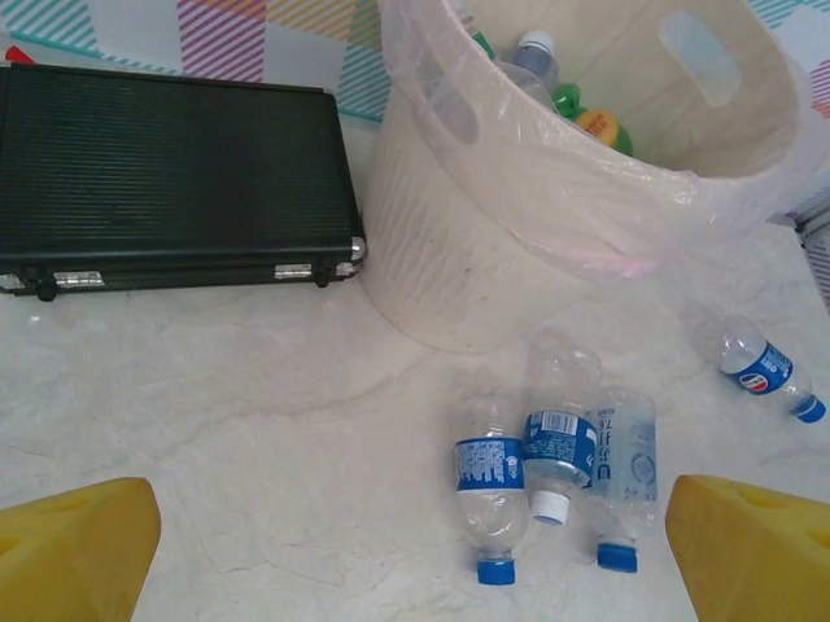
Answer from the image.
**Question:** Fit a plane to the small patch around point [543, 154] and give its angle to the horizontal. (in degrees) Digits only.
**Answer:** 88

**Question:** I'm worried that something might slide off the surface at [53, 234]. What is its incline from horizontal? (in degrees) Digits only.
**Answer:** 1

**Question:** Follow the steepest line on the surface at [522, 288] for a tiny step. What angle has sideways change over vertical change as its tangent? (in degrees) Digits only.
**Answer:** 6

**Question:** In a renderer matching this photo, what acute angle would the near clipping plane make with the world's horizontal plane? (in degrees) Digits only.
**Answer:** 31

